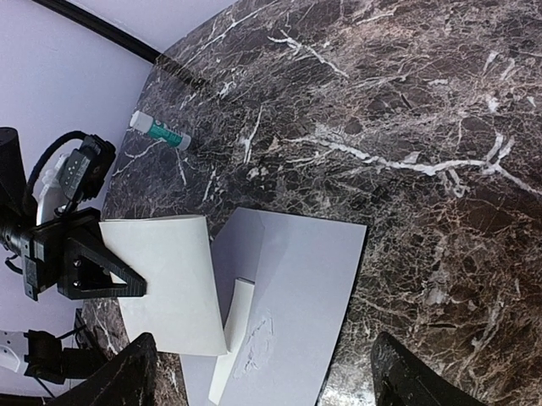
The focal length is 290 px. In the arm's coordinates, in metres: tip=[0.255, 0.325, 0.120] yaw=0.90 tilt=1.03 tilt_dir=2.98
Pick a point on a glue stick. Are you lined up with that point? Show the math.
Glue stick: at (141, 122)
Where the gripper would land if lowered vertically: (369, 330)
Error right in the picture ≈ -0.229 m
Error up in the picture ≈ 0.242 m
Picture right, in the arm's axes = (cos(yaw), sin(yaw)) = (cos(0.90), sin(0.90)) = (0.622, 0.783)
Picture up, in the arm's axes = (-sin(yaw), cos(yaw)) = (-0.783, 0.622)
Move = error right × picture right + error up × picture up = -0.229 × (0.622, 0.783) + 0.242 × (-0.783, 0.622) = (-0.332, -0.029) m
Target = tip + move = (0.255, 0.325) + (-0.332, -0.029) = (-0.077, 0.296) m
Distance to move = √((-0.332)² + (-0.029)²) = 0.333 m
Lined up (within 0.02 m)? 0.333 ≥ 0.02, so no
